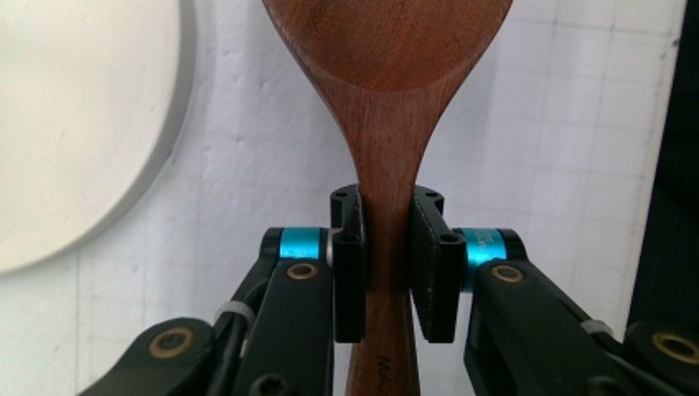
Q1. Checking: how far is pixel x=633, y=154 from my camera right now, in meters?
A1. approximately 0.152 m

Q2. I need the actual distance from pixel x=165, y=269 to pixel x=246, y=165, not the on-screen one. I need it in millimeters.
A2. approximately 60 mm

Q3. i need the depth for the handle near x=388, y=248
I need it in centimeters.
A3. approximately 8.7 cm

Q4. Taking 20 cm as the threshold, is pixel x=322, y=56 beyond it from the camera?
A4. no

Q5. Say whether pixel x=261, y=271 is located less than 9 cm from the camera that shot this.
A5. yes

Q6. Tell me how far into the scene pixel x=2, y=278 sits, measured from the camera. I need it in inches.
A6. approximately 6.3 in

